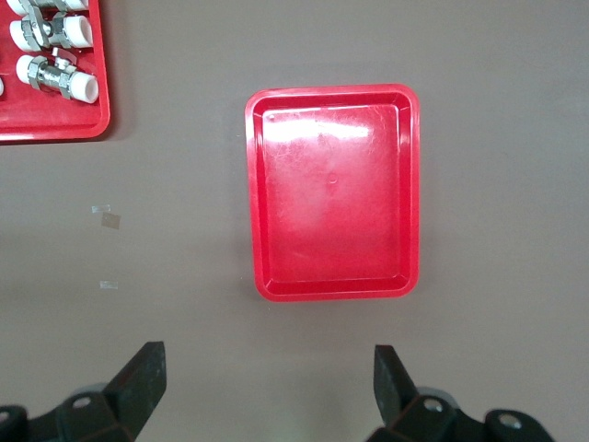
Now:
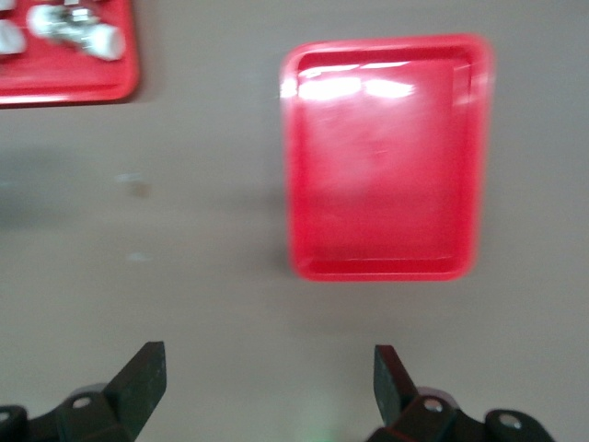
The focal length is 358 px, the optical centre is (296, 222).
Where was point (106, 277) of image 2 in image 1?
[74, 307]
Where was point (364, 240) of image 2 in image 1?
[322, 262]
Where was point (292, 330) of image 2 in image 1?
[257, 351]
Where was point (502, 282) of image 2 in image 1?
[446, 296]
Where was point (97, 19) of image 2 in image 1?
[73, 68]
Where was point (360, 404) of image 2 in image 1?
[325, 423]
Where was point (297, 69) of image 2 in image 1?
[257, 111]
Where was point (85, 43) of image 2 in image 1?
[62, 88]
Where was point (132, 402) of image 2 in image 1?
on the gripper
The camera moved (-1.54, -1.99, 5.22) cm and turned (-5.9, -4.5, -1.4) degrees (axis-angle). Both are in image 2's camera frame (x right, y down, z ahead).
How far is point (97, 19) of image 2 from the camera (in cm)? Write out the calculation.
In image 1: (73, 68)
Lens distortion: small
Corrected for the turn = (73, 68) rotated by (5.9, 4.5, 1.4) degrees = (104, 25)
Shift in x = 104 − 97 = 7 px, too small to triangulate
Estimated depth ≈ 46.7 cm
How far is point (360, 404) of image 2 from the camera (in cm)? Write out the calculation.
In image 1: (325, 423)
Lens distortion: small
Corrected for the turn = (325, 423) rotated by (5.9, 4.5, 1.4) degrees = (347, 379)
Shift in y = 379 − 404 = -25 px
Pixels from centre = 379 − 222 = 157 px
Depth = (focal length × move down − pixels from centre × move ahead) / shift = (358 × (-1.99) − 157 × 5.22) / (-25) = (-712.42 − 819.54) / (-25) = -1531.96 / (-25) = 61.3 cm
